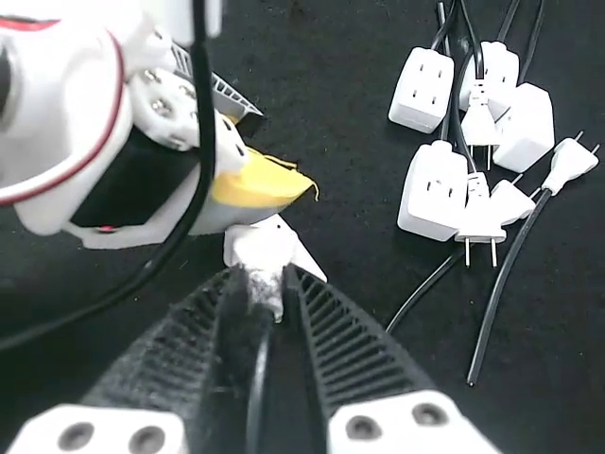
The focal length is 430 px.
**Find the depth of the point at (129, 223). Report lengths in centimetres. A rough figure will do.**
12

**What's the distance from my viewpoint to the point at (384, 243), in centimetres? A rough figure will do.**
23

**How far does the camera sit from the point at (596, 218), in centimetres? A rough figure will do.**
26

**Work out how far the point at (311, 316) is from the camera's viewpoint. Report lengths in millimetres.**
104

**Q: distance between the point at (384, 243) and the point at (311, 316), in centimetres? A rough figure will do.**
13

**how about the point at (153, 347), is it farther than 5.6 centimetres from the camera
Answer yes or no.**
Yes.

